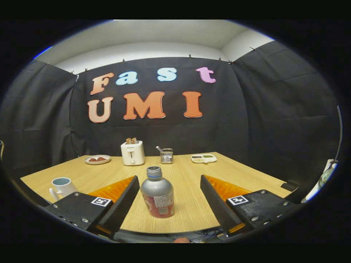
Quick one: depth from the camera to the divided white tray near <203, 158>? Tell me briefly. 75.0 cm or so.
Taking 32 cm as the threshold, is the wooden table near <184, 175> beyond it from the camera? Yep.
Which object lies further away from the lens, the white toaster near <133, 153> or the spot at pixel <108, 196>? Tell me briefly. Farther: the white toaster near <133, 153>
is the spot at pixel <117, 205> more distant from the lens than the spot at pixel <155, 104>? Nope.
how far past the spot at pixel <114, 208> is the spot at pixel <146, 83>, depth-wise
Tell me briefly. My estimate is 90.4 cm.
